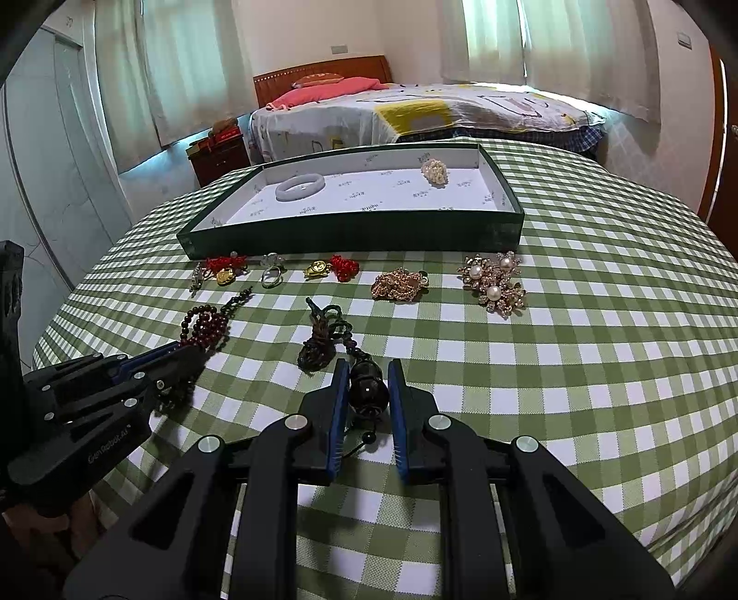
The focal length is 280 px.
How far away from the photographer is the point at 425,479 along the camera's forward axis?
0.061m

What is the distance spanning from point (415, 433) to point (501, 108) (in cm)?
104.0

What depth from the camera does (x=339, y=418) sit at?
0.261 ft

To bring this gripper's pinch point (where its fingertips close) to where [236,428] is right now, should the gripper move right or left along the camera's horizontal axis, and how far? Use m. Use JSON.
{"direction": "left", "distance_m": 0.072}

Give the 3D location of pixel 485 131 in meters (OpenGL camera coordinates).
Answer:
(0.348, 0.495, -0.693)

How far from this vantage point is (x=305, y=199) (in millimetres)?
332

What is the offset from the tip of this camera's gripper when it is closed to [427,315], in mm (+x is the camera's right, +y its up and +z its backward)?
(34, 26, -40)

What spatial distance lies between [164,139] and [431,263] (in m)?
2.544

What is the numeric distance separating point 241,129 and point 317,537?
2.668 metres

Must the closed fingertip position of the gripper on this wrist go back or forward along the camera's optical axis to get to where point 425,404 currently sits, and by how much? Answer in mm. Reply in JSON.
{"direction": "back", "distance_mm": 43}

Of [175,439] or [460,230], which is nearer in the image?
[175,439]

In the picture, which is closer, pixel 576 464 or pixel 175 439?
pixel 576 464

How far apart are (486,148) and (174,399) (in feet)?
2.012

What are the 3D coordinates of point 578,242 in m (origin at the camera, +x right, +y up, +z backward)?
(0.187, 0.050, -0.202)

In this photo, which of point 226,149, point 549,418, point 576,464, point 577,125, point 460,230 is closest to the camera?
point 576,464

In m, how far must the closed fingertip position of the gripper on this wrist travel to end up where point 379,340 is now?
0.034

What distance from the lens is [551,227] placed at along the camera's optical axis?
0.726 ft

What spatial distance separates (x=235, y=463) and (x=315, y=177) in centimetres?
37.5

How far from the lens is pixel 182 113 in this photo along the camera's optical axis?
158.0 cm

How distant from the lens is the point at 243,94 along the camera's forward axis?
175.4cm

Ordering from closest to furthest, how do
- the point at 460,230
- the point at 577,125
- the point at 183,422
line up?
1. the point at 183,422
2. the point at 460,230
3. the point at 577,125

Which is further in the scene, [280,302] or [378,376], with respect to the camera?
[280,302]

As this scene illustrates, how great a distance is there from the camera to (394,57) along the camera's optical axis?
81.75 inches

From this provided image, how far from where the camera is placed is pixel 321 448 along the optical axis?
68mm

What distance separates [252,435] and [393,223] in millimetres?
165

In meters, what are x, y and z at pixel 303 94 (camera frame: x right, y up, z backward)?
(-0.501, 1.540, -1.718)

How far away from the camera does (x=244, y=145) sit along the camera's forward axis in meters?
1.832
